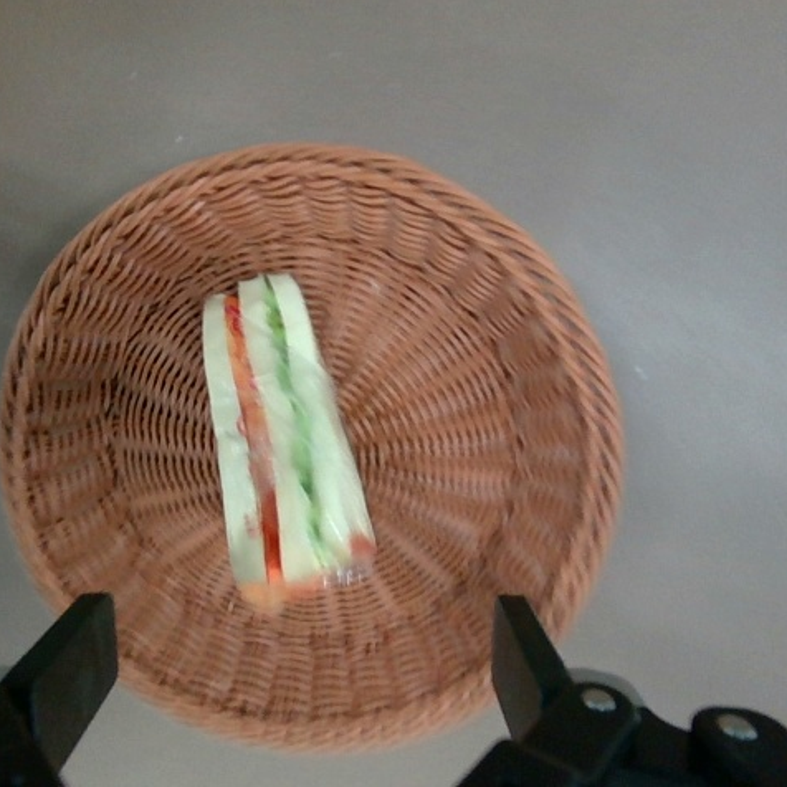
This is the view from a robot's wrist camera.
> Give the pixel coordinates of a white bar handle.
I can't spot any white bar handle.
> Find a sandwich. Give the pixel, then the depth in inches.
(278, 442), 10.1 inches
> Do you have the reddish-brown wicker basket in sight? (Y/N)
Y
